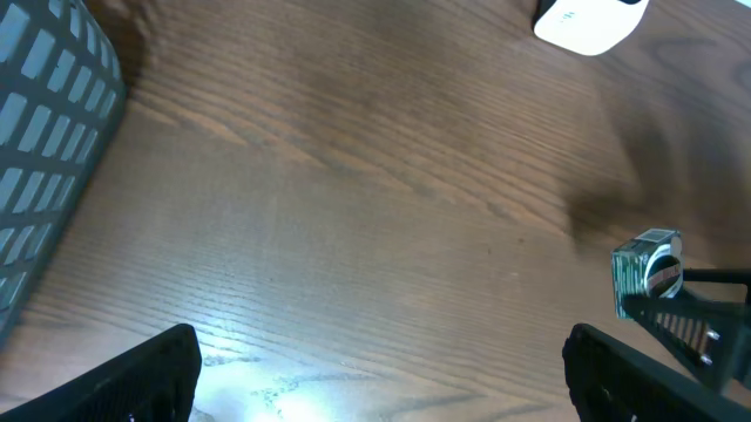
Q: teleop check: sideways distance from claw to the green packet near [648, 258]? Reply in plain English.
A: 0.213 m right.
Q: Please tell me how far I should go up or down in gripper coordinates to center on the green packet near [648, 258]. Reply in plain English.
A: It's 0.092 m down.
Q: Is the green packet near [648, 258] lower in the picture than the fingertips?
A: No.
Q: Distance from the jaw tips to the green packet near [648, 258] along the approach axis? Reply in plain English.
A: About 0.181 m.
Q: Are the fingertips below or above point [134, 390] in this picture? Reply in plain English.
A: The fingertips appear above point [134, 390] in the picture.
